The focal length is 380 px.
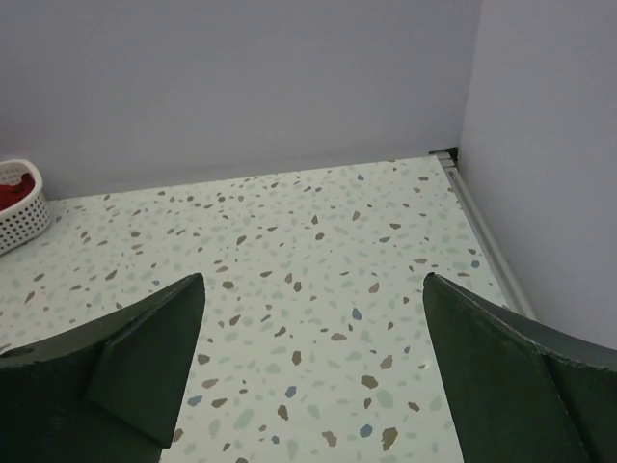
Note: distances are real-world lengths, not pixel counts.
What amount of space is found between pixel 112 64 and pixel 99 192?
309 millimetres

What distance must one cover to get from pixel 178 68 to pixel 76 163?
13.31 inches

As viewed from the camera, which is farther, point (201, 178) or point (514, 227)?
point (201, 178)

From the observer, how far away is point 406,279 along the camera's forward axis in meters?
0.568

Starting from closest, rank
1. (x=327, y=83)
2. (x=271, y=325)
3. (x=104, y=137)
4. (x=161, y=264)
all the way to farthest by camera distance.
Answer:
1. (x=271, y=325)
2. (x=161, y=264)
3. (x=327, y=83)
4. (x=104, y=137)

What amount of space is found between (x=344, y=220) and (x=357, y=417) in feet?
1.120

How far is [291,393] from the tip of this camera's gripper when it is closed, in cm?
35.8

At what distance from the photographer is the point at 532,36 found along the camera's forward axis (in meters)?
0.504

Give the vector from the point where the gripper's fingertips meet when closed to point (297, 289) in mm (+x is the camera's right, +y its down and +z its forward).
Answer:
(-27, 62, 428)

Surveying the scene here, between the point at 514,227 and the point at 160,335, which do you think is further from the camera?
the point at 514,227

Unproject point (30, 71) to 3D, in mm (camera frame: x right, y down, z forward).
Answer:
(-531, -307, 695)

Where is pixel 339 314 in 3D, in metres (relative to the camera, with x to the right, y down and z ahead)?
(0.033, 0.109, 0.536)

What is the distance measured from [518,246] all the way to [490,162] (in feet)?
0.545

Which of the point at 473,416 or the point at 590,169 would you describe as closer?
the point at 473,416

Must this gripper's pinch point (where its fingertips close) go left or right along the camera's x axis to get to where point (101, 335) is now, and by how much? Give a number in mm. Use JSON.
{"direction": "left", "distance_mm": 47}

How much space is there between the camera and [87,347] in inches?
2.99

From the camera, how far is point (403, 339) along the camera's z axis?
0.496m

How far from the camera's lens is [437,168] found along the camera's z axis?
2.491 feet

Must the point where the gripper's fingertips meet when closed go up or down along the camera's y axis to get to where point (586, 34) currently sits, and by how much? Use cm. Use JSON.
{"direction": "up", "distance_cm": 23.6}

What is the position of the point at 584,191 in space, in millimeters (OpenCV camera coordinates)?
(306, -52, 427)

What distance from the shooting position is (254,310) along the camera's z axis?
559 millimetres

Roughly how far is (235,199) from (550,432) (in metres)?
0.734

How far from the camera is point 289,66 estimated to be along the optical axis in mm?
699

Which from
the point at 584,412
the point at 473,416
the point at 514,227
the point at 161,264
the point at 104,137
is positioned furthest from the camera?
the point at 104,137

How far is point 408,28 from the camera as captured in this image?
0.659 m

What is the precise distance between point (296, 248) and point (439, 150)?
41.1 cm

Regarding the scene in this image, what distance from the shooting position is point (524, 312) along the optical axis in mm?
528
